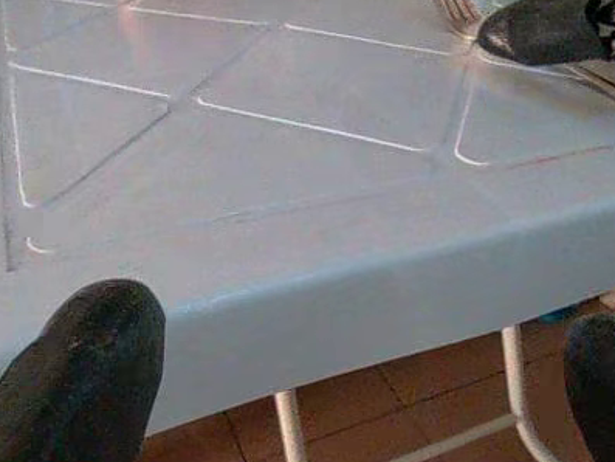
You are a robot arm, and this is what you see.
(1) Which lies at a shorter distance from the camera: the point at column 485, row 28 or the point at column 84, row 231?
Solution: The point at column 84, row 231, I think.
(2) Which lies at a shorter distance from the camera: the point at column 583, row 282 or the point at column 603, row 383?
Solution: The point at column 603, row 383, I think.
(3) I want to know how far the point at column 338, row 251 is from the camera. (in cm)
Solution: Approximately 17.3 centimetres.
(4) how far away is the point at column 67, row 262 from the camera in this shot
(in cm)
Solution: Roughly 16.9 centimetres.
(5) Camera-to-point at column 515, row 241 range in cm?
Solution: It's 18.5 centimetres away.
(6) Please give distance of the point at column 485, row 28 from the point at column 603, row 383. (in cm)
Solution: I get 23.3 centimetres.
